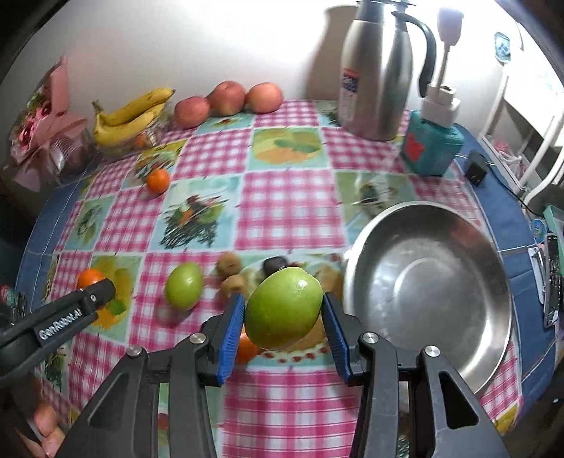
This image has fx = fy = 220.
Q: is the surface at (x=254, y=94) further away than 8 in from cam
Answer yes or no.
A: yes
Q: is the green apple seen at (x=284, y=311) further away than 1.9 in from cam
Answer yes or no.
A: yes
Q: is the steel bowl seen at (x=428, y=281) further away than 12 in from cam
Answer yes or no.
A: no
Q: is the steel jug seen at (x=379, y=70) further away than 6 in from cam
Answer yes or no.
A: yes
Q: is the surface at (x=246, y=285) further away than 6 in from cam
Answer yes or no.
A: yes
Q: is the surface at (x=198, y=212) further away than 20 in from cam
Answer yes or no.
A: no
